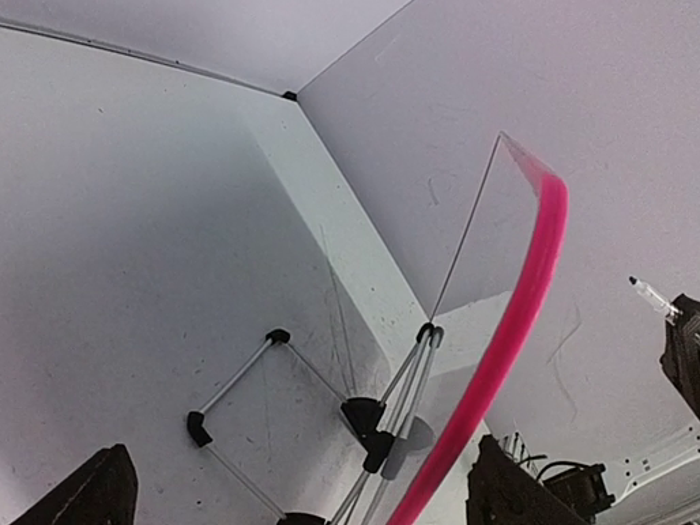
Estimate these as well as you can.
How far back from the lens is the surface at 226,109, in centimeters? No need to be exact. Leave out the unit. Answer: 58
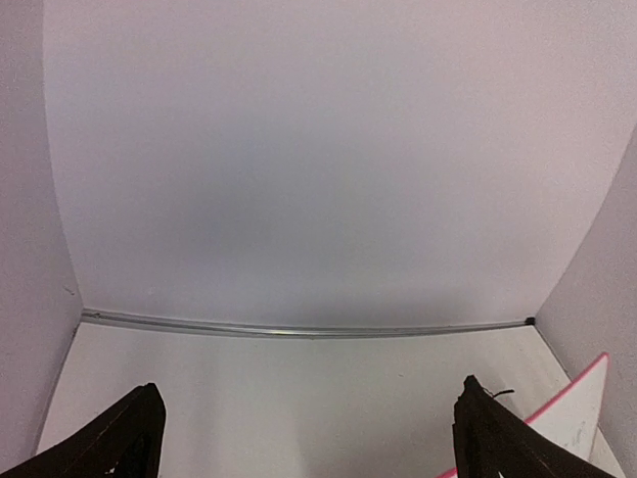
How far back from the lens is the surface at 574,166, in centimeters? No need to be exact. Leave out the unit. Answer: 58
